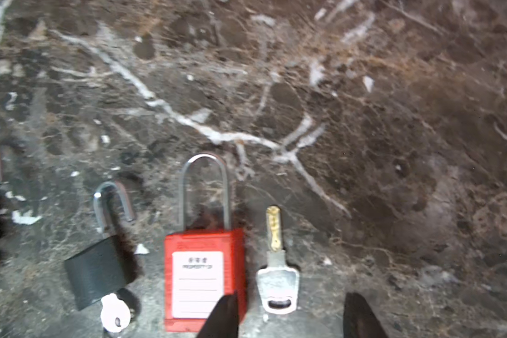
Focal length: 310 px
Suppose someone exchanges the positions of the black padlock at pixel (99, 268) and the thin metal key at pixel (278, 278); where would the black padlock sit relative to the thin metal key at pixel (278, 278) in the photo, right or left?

right

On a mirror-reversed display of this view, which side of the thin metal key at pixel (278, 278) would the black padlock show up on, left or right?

right

